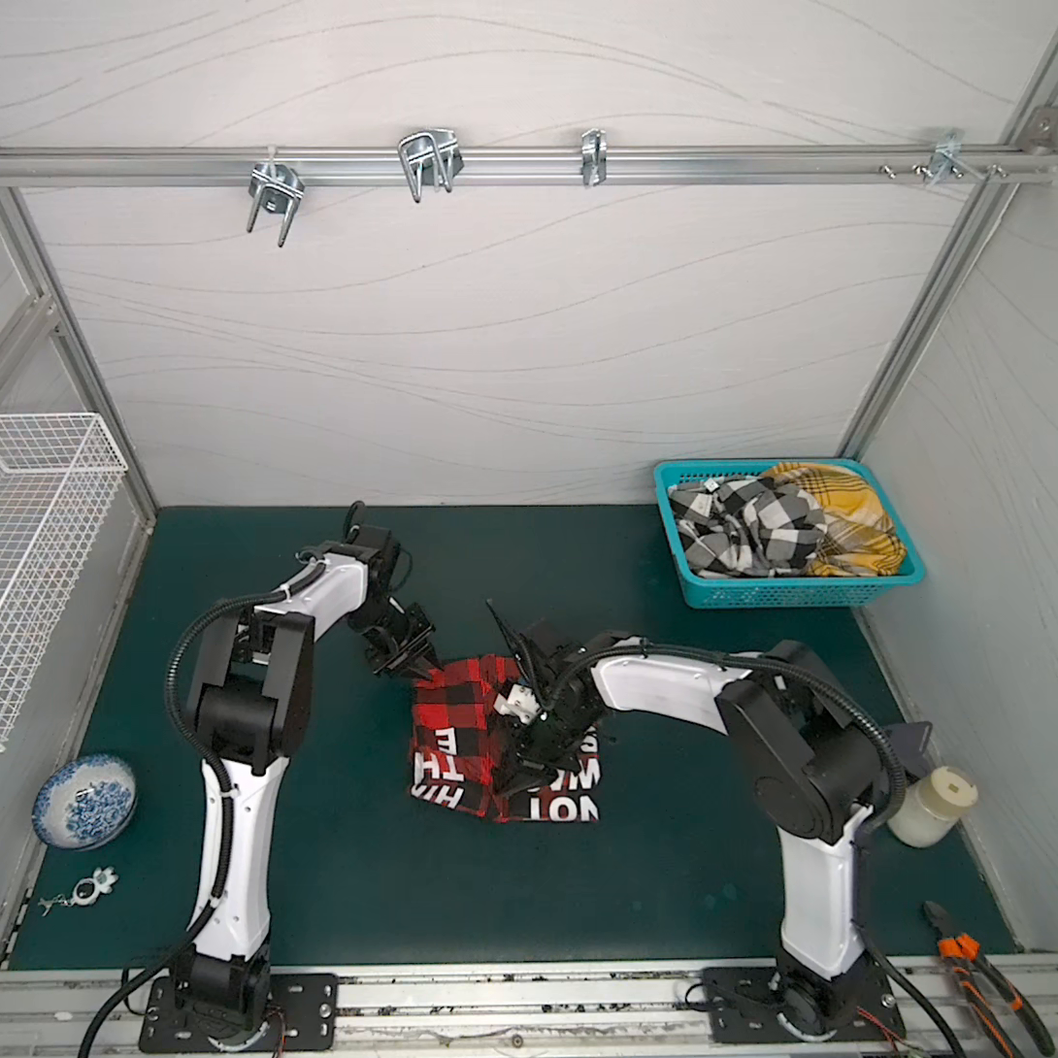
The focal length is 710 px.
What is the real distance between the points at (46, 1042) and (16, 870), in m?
0.23
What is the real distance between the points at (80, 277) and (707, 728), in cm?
96.0
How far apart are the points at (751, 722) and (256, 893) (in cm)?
47.1
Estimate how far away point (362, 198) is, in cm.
86.9
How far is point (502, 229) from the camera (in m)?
0.91
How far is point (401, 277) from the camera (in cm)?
95.1
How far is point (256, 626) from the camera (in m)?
0.65
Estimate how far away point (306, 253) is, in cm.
92.0
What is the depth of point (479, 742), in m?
0.92
